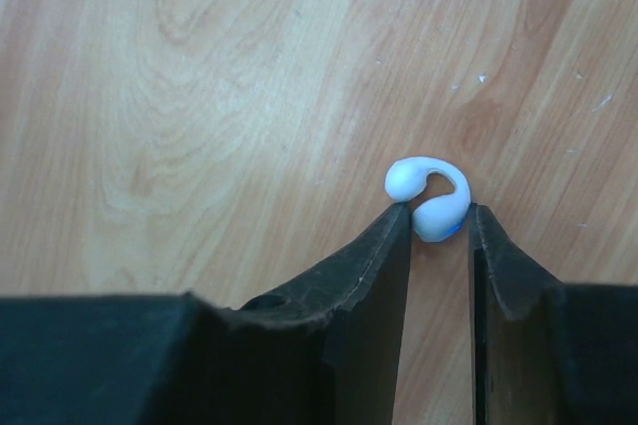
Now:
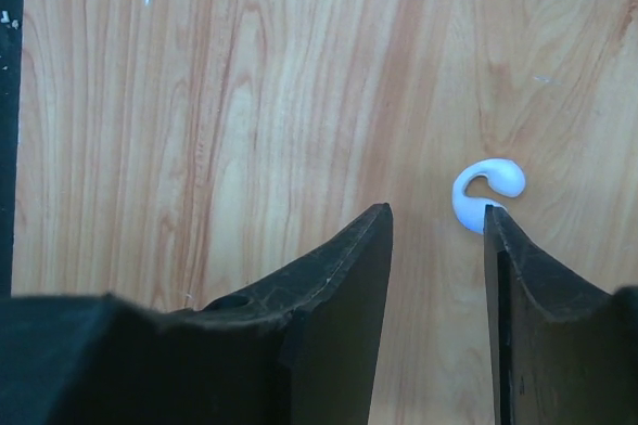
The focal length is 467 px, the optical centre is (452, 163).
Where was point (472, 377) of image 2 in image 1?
hidden
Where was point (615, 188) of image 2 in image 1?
[311, 107]
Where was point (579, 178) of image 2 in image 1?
[269, 87]
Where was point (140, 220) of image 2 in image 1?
out of view
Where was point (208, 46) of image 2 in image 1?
out of view
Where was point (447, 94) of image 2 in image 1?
out of view
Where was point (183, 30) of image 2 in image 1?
out of view
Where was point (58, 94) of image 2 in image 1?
out of view
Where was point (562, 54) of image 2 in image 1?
out of view
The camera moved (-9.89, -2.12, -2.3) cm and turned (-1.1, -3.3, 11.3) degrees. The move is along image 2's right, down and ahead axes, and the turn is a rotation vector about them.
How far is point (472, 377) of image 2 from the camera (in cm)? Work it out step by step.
Same point in image 1: hidden, so can't triangulate
Estimated depth ≈ 18.5 cm
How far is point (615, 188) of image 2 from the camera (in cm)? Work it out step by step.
Same point in image 1: (311, 107)
Lens distortion: small
Corrected for the turn = (311, 107) rotated by (1.1, 3.3, -11.3) degrees = (331, 125)
Disparity in x = 331 - 615 = -284 px
Pixels from centre = 331 - 452 = -121 px
Depth = (focal length · move right - pixels from centre · move ahead) / disparity = (467 · (-9.89) - (-121) · (-2.3)) / (-284) = (-4618.63 - 278.3) / (-284) = -4896.93 / (-284) = 17.2 cm
